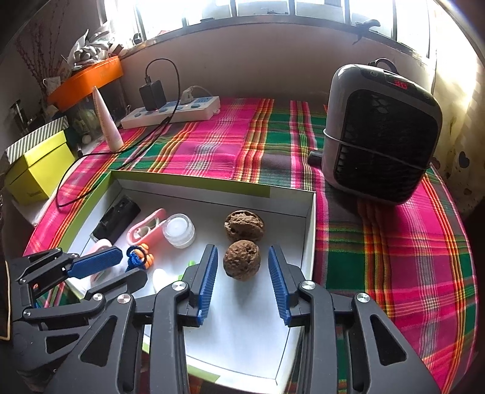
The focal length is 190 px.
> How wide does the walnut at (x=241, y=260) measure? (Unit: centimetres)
2.6 centimetres
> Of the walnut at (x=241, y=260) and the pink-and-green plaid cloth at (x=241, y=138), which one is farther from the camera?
the pink-and-green plaid cloth
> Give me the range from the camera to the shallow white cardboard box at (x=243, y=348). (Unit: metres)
0.103 metres
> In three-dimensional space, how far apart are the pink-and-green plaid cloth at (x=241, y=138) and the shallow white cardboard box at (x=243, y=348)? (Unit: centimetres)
26.1 centimetres
